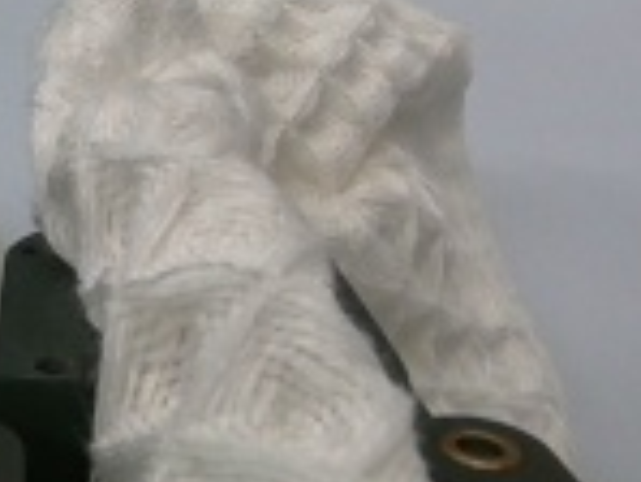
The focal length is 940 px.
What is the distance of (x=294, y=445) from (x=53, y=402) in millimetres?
22

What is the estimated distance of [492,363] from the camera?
0.14 meters

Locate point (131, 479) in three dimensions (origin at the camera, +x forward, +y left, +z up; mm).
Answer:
(73, 15, -19)

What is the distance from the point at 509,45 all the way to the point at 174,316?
23.7 centimetres

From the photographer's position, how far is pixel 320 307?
0.263 ft

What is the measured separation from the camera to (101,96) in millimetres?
95

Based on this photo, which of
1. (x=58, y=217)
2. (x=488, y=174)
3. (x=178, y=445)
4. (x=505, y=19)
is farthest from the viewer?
(x=505, y=19)

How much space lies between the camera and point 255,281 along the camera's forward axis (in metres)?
0.08

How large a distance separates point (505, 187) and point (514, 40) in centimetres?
6.5

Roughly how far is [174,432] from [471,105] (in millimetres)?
222

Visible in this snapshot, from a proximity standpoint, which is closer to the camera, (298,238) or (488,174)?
(298,238)

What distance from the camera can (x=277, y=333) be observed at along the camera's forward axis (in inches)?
3.03

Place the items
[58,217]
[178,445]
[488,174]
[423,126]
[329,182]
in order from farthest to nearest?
1. [488,174]
2. [423,126]
3. [329,182]
4. [58,217]
5. [178,445]

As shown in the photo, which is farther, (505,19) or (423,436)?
(505,19)

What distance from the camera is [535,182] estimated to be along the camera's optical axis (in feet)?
0.83

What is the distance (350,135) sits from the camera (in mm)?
124

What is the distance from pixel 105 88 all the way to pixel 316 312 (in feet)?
0.12

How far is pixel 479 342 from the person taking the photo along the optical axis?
143 mm

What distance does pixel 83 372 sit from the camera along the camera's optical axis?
81 mm

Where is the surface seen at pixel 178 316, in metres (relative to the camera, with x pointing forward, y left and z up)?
(0.079, 0.012, -0.006)

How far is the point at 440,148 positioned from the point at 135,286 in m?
0.08

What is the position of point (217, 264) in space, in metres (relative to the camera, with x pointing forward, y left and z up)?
(0.081, 0.009, -0.002)
